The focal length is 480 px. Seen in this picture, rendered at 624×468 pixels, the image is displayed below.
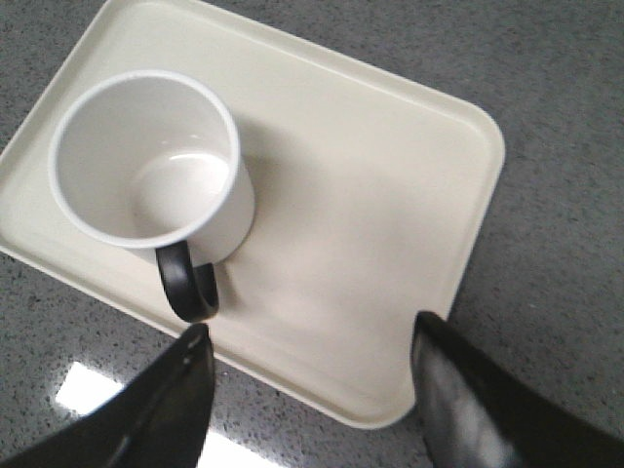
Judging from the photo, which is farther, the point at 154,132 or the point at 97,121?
the point at 154,132

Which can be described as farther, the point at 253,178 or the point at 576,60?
the point at 576,60

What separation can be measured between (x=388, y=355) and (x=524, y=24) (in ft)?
0.863

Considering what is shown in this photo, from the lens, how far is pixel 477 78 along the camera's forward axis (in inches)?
13.68

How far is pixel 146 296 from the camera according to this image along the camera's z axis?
0.302 m

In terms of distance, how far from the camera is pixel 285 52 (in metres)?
0.354

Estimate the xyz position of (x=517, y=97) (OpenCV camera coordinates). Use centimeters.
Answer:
(14.7, -8.9, 34.2)

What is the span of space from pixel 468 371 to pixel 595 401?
0.836 feet

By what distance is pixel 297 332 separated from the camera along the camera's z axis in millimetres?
295

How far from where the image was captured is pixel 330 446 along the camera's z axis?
279mm

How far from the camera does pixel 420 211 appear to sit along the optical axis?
1.037 feet

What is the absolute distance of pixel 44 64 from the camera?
0.360 metres

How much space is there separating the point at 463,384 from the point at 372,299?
0.219 meters

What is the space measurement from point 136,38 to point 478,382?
36.2 cm

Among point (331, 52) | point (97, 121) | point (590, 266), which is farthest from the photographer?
point (331, 52)

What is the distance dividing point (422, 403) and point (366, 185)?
0.743 feet

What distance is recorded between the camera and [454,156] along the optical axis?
32.6 cm

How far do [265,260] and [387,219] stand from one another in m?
0.084

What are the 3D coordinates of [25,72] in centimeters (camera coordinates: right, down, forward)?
(-20.9, -11.1, 35.8)

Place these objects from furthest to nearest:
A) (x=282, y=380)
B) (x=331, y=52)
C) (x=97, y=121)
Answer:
(x=331, y=52)
(x=282, y=380)
(x=97, y=121)

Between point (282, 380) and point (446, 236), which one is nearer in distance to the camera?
point (282, 380)

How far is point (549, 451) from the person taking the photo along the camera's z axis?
62 millimetres

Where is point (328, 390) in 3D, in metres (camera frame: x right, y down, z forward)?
(0.011, 0.099, 0.285)
